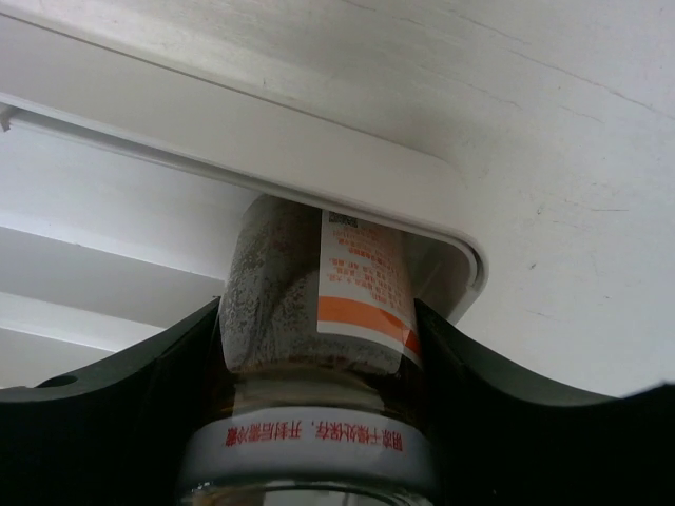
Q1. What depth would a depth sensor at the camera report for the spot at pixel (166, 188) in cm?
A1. 15.2 cm

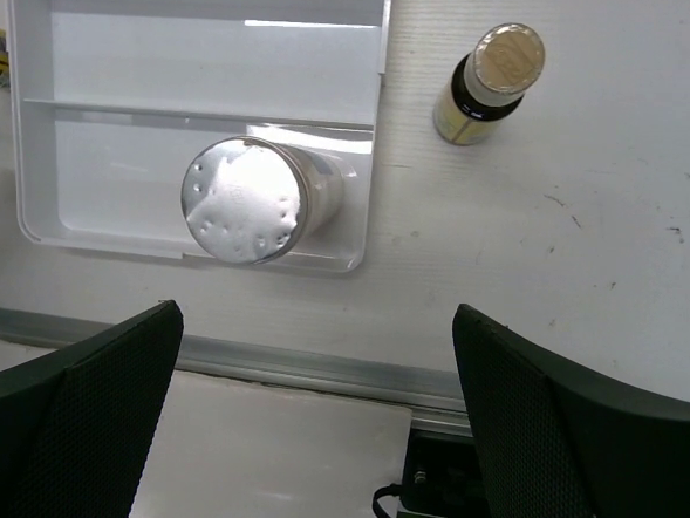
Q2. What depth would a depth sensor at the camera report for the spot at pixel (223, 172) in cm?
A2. 20.3 cm

